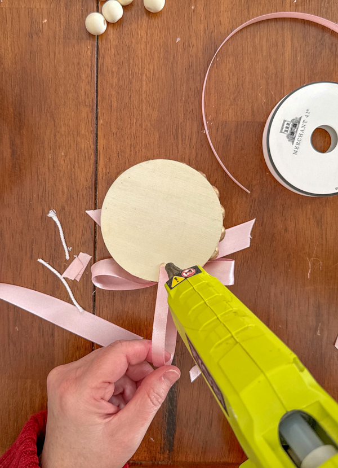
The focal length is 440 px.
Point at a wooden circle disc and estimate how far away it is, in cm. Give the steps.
Location: (160, 218)
Endpoints: (102, 232), (219, 203)
Size in the image = sqrt((219 - 102)^2 + (232 - 203)^2) = 121 px
Real size ≈ 8.7 cm
Depth = focal length * real size / size in the image = 440 * 8.7 / 121 = 31.6 cm
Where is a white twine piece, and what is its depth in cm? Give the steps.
Location: (63, 281)
Endpoints: (41, 259), (83, 311)
Size in the image = sqrt((83 - 41)^2 + (311 - 259)^2) = 67 px
Real size ≈ 5.1 cm
Depth = focal length * real size / size in the image = 440 * 5.1 / 67 = 33.5 cm
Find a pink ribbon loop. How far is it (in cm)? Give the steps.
Location: (163, 325)
Endpoints: (163, 264), (163, 364)
Size in the image = 364 - 264 = 100 px
Real size ≈ 7.2 cm
Depth = focal length * real size / size in the image = 440 * 7.2 / 100 = 31.7 cm
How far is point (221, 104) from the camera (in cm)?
33.8
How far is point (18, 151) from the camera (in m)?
0.336
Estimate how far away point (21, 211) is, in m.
0.336
